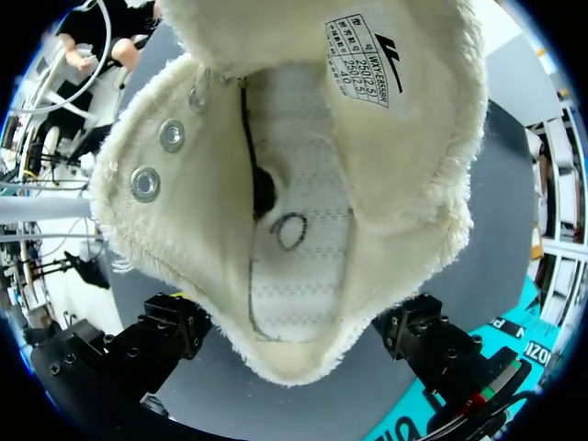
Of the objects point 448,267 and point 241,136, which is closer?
point 241,136

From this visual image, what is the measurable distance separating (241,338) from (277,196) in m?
0.086

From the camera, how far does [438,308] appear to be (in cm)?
6.4

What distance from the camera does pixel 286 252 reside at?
0.123m

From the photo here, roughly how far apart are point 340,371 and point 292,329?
0.076 m

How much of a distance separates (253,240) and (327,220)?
0.158 ft

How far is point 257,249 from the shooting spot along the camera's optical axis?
0.122 meters

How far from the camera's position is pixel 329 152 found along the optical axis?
12.4 centimetres

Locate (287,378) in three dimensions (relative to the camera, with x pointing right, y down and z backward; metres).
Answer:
(-0.005, 0.102, -0.092)

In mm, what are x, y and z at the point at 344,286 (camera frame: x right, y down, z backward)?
(33, 46, -123)

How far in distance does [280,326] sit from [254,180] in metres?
0.103

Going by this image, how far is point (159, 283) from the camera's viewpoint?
127 mm

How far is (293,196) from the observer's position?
0.121m

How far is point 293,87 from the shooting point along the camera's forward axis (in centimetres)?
12.2

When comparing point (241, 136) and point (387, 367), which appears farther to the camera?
point (387, 367)

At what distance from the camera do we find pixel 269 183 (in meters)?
0.121

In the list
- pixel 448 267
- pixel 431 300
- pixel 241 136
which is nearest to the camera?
pixel 431 300

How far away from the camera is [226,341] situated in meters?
0.130

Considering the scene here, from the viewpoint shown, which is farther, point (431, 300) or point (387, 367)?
point (387, 367)

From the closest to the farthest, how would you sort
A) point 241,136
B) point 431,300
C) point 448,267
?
1. point 431,300
2. point 241,136
3. point 448,267

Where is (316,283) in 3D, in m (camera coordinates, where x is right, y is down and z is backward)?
(0.014, 0.043, -0.122)

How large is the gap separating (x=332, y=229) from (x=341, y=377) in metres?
0.147

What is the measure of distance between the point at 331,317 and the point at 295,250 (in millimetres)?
57
